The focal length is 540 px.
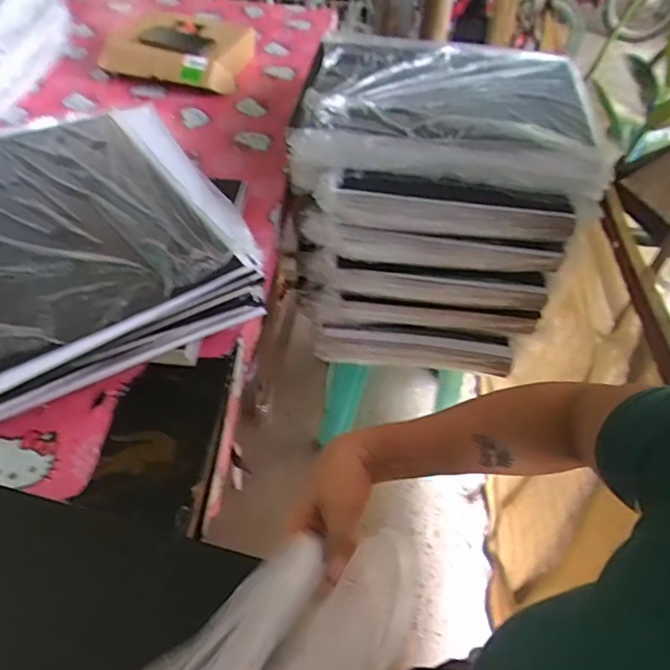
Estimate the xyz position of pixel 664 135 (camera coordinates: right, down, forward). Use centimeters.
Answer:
(107.5, -65.3, 176.6)

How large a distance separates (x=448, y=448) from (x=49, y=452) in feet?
1.559

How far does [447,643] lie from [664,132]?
66.66 inches

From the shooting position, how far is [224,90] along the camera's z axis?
1232 mm

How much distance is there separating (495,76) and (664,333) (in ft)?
2.240

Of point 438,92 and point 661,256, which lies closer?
point 661,256

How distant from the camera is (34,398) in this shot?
0.644 metres

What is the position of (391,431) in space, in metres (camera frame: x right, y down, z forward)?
(0.050, 0.084, 0.473)

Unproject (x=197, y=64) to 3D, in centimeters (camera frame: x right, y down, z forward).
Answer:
(-31.5, -61.9, 123.6)

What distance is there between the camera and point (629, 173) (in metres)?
1.024

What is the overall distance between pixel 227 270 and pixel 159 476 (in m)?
0.277

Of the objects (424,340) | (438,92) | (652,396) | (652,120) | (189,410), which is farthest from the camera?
(652,120)

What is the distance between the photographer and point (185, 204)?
816 mm

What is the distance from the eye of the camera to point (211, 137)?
1.157m

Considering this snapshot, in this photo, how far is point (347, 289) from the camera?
102.8 cm

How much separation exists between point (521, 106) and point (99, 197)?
77.2 cm

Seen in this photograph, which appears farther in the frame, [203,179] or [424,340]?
[424,340]

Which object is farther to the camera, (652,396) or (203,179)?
(203,179)

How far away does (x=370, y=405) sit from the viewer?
1878 mm

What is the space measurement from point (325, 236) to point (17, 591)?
696 millimetres

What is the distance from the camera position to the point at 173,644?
546 millimetres

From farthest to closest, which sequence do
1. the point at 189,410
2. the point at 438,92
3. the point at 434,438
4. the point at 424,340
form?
the point at 424,340 → the point at 438,92 → the point at 189,410 → the point at 434,438

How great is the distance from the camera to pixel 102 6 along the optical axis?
1671mm
